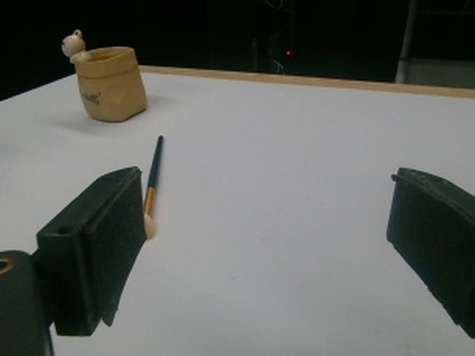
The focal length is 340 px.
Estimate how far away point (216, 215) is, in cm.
24.7
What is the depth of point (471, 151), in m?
0.28
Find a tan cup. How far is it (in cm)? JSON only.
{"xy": [112, 92], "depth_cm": 40.2}
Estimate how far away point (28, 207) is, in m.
0.28
